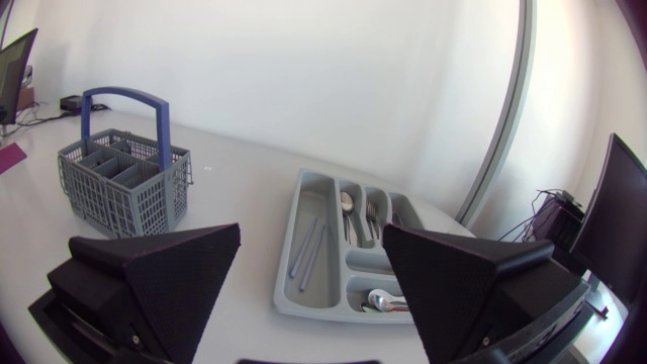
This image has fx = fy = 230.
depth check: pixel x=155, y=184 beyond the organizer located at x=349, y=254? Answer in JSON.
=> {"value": false}
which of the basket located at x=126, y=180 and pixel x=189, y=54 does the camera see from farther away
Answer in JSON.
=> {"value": "pixel x=189, y=54"}
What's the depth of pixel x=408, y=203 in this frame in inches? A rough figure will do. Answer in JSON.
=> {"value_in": 21}
